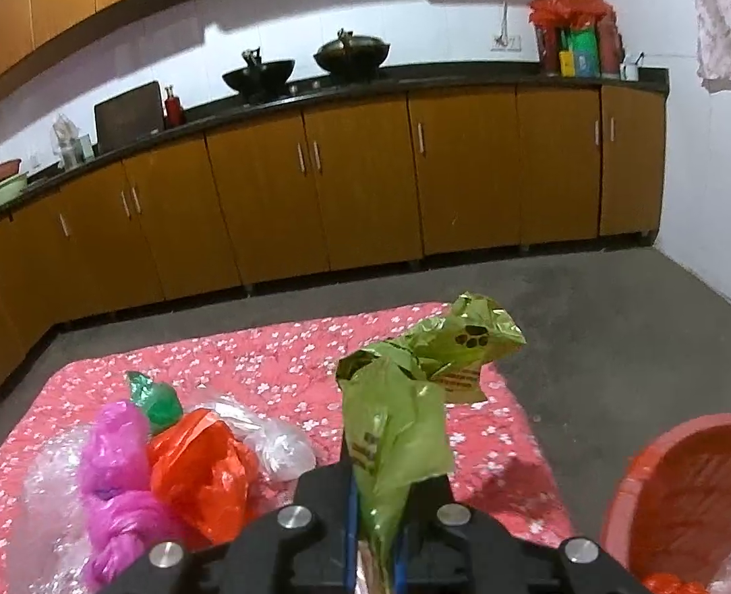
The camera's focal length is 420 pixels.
Find the distance between the crumpled green plastic bag at <408, 414> and the camera. (Unit: m)

0.102 m

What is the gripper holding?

A green plastic bag with a paw print

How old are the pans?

The photo can't show how old the pans are.

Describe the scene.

A gripper is working over a table with a flowered cover in a kitchen, with colourful crumpled plastic bags on the left. A reddish basket stands at the lower right. Behind the table are a grey floor and a row of brown cabinets with dark pans on the counter.

